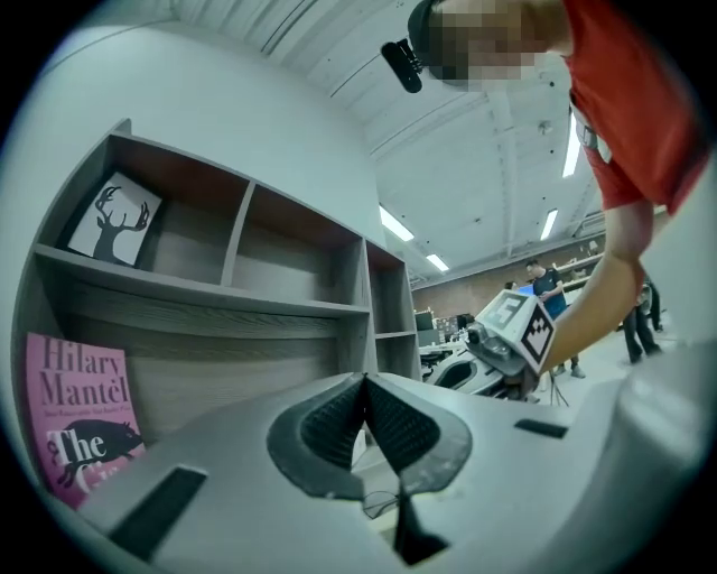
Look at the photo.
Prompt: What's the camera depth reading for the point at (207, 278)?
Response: 0.271 metres

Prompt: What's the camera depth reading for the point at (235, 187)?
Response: 0.252 metres

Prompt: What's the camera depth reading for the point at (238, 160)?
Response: 0.365 metres

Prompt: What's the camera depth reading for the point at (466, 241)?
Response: 3.361 metres

